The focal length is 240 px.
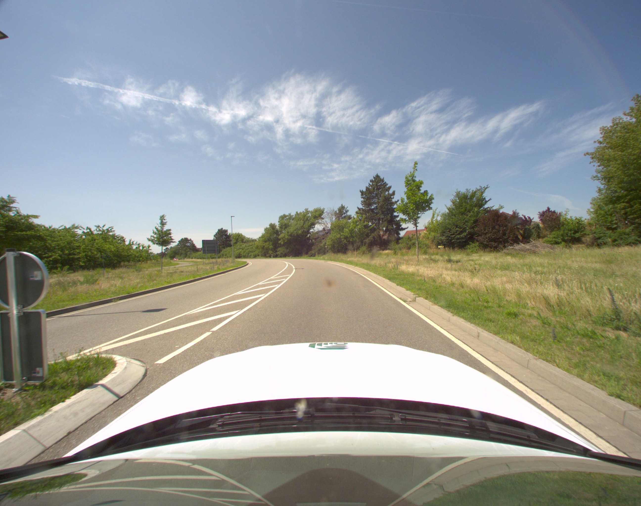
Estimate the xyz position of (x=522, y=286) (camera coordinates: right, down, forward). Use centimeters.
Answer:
(491, 86, 598)

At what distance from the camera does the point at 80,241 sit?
1292 inches

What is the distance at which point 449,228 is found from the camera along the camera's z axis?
31548mm

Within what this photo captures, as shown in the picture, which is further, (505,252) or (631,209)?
(631,209)

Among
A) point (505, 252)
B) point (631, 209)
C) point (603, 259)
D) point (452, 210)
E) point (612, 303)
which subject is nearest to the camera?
point (612, 303)

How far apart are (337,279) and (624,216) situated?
29517mm

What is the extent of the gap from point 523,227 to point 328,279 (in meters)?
26.3

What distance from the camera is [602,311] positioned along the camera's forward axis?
4087 mm

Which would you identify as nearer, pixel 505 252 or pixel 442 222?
pixel 505 252

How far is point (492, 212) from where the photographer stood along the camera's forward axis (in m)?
26.7

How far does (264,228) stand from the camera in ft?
209

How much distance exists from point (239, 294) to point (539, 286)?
8.80 m

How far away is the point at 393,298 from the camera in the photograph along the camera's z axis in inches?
293

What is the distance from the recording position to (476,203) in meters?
31.1

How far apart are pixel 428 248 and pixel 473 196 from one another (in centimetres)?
898

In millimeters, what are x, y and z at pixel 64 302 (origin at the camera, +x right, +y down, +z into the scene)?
(-8867, 1723, 8157)

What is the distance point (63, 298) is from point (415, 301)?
39.7 ft

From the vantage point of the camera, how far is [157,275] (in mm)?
14242

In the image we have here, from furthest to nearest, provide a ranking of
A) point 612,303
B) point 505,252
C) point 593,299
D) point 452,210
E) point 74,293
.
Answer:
point 452,210, point 505,252, point 74,293, point 593,299, point 612,303

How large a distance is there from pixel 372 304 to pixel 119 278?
20805mm

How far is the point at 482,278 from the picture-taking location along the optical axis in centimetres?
804

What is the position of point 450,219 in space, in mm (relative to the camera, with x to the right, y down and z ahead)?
(16701, -4227, 31897)
